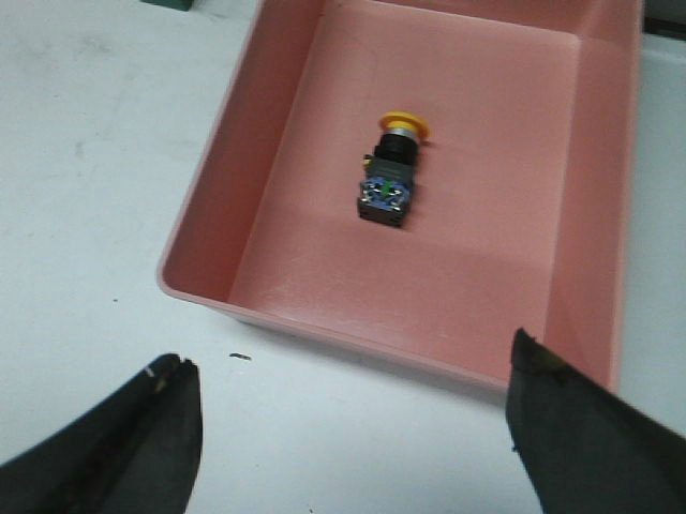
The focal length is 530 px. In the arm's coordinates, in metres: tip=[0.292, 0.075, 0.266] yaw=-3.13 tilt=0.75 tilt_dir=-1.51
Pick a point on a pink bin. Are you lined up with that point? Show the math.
Pink bin: pixel (508, 243)
Going straight down, the gripper lands at: (370, 439)
Error right in the picture ~ 0.105 m
Error up in the picture ~ 0.131 m
Picture right, in the arm's axes = (cos(yaw), sin(yaw)) = (cos(-3.13), sin(-3.13)) = (-1.000, -0.012)
Picture up, in the arm's axes = (-sin(yaw), cos(yaw)) = (0.012, -1.000)
Move = error right * picture right + error up * picture up = 0.105 * (-1.000, -0.012) + 0.131 * (0.012, -1.000) = (-0.103, -0.132) m
Target = tip + move = (0.292, 0.075) + (-0.103, -0.132) = (0.189, -0.057) m
Length of the move = sqrt((-0.103)**2 + (-0.132)**2) = 0.167 m
Lined up (within 0.02 m)? 0.167 >= 0.02, so no
